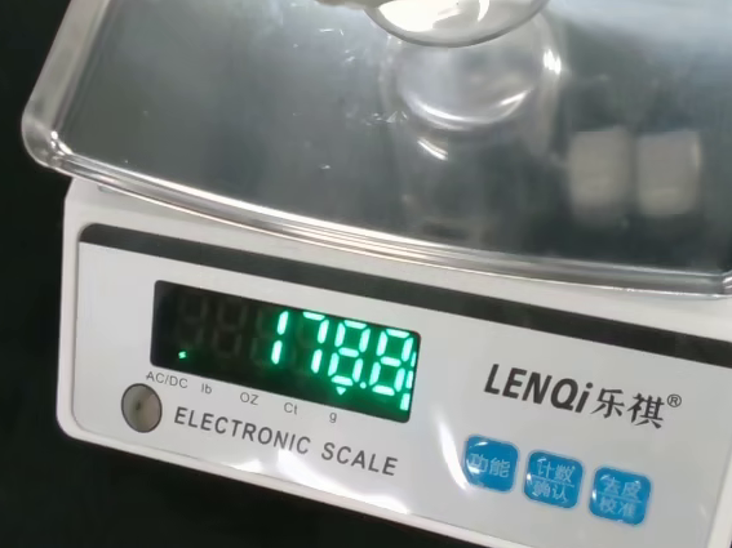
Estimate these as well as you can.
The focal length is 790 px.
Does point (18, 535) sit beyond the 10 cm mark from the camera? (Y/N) Y
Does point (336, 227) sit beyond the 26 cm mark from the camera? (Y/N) N
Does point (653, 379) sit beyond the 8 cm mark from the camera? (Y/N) Y
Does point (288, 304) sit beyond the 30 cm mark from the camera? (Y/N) N
